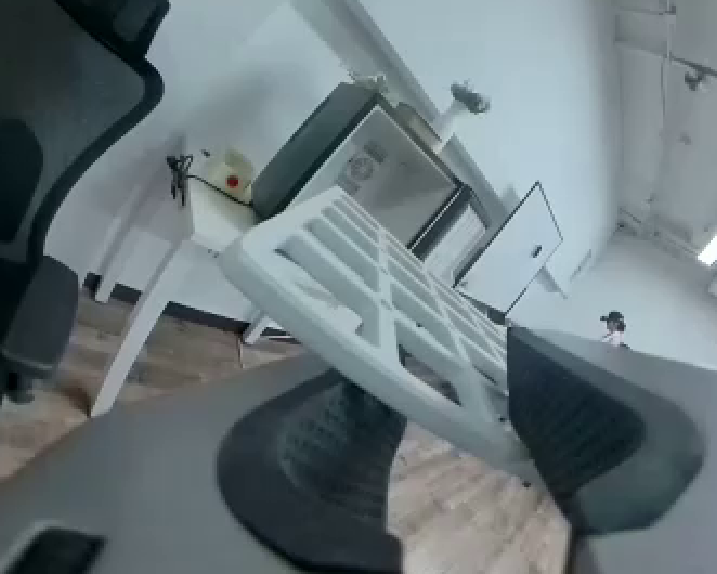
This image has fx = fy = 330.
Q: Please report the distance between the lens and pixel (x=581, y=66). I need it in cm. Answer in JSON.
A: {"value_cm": 140.3}
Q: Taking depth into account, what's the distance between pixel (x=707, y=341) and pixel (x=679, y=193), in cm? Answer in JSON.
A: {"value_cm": 207.0}
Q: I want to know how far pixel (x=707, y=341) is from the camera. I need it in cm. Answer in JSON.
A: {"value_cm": 285.1}
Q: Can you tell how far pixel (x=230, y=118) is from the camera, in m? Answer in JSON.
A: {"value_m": 1.018}
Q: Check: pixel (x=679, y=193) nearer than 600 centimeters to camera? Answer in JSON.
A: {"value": true}
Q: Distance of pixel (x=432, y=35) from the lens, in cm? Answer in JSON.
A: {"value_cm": 95.2}
